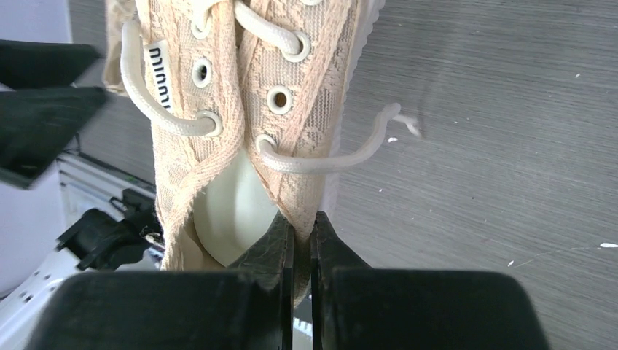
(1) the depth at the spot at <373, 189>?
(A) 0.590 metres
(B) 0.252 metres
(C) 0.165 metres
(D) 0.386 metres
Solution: (D) 0.386 metres
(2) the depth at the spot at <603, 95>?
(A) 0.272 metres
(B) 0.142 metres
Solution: (A) 0.272 metres
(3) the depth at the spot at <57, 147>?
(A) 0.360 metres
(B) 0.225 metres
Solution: (B) 0.225 metres
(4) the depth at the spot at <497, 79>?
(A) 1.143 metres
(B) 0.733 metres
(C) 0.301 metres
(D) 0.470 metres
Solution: (C) 0.301 metres
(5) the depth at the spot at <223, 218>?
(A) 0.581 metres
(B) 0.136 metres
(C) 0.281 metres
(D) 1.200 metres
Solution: (B) 0.136 metres
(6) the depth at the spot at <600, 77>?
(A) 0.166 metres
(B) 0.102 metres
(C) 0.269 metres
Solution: (C) 0.269 metres
